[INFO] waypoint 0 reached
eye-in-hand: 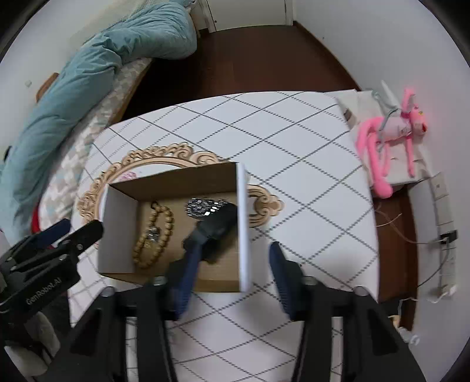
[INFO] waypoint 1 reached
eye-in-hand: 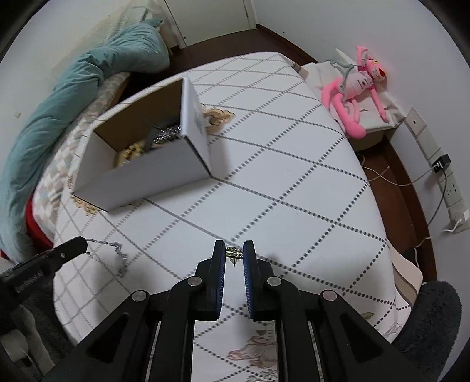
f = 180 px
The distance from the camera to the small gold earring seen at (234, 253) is 128 mm.
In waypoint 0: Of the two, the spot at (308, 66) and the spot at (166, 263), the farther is the spot at (308, 66).
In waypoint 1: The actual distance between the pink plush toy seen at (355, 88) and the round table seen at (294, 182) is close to 620 mm.
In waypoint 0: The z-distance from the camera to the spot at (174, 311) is 65 mm.
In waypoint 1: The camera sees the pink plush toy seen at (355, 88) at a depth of 461 mm.
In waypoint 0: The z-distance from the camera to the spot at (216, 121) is 284 mm.
